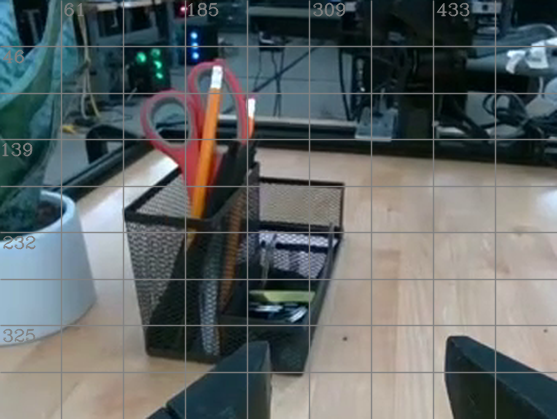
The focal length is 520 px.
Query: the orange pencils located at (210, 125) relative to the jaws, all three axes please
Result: left: 72 mm, then up: 27 mm, then forward: 242 mm
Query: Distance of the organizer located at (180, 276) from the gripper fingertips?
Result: 212 mm
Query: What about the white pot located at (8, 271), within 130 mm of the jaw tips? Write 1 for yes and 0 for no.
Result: 0
